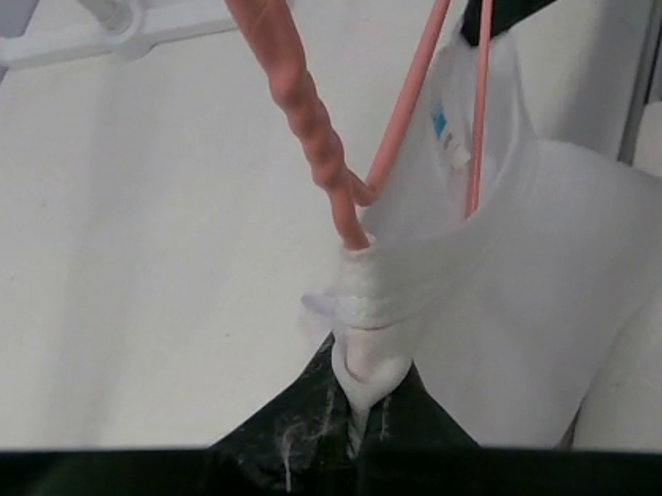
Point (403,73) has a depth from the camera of 558 millimeters.
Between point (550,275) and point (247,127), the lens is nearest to point (550,275).
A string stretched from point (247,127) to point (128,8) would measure 200 millimeters.
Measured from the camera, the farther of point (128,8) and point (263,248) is point (128,8).
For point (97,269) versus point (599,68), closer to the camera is point (599,68).
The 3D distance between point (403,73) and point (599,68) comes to 167 millimeters.
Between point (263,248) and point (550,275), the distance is 255 millimeters.
